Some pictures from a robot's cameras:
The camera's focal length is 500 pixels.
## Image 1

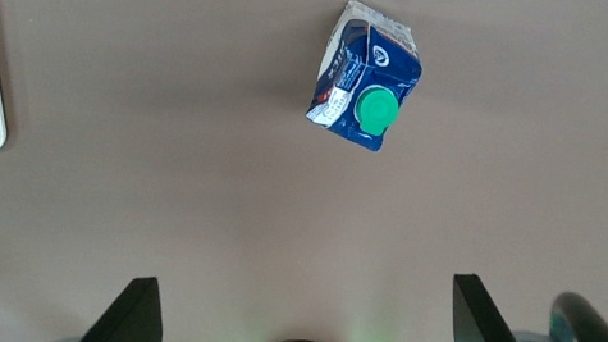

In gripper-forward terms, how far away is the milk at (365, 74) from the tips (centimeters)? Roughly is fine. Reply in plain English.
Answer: Looking down the gripper's axis, the fingertips are behind the milk at (365, 74) by 21cm.
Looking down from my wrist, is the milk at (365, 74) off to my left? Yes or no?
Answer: no
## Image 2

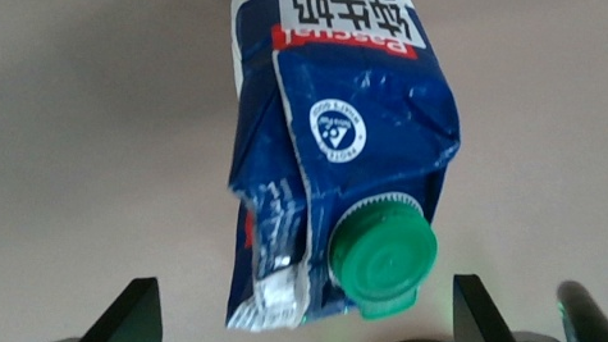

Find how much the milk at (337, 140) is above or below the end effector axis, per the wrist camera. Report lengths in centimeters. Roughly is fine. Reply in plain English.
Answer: In end-effector coordinates, the vertical delta from the gripper's pointing axis to the milk at (337, 140) is 5cm up.
